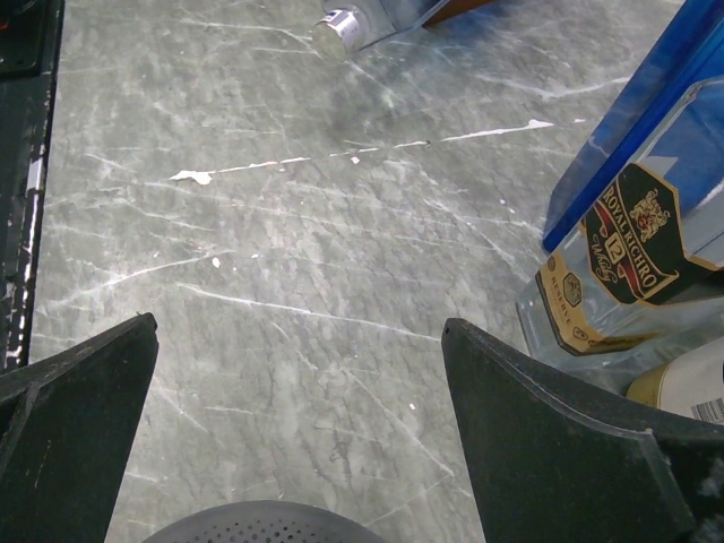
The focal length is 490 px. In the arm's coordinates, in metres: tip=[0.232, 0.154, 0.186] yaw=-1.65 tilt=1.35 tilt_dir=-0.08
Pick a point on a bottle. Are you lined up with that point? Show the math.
Bottle: pixel (671, 253)
Spot straight below the gripper: (309, 430)
Offset right in the image ≈ 0.147 m
Offset up in the image ≈ 0.043 m
Image right, in the arm's axes = (cos(yaw), sin(yaw)) = (cos(-1.65), sin(-1.65)) = (-0.079, -0.997)
Image up, in the arm's axes = (-sin(yaw), cos(yaw)) = (0.997, -0.079)
Move = offset right × image right + offset up × image up = 0.147 × (-0.079, -0.997) + 0.043 × (0.997, -0.079) = (0.031, -0.150) m
Goal = tip + move = (0.232, 0.154) + (0.031, -0.150) = (0.263, 0.004) m
Length of the move = √(0.031² + (-0.150)²) = 0.153 m
Lined up (within 0.02 m)? 0.153 ≥ 0.02, so no
